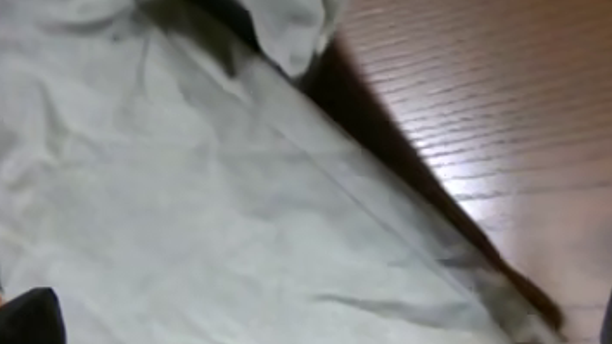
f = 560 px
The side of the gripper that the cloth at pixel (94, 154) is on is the left.
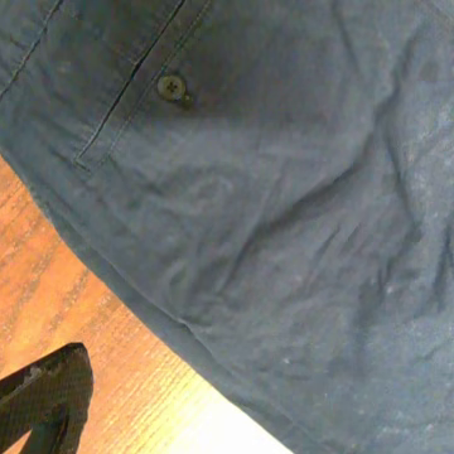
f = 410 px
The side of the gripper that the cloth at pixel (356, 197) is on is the right.
